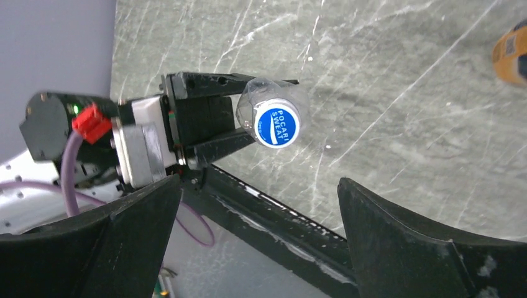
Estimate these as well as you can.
the cap seen at (x=277, y=119) horizontal side vs hand = Right
the bottle seen at (x=273, y=103) from gripper fingertips = 0.051 m
axial distance tip to the cap seen at (x=277, y=119) = 0.040 m
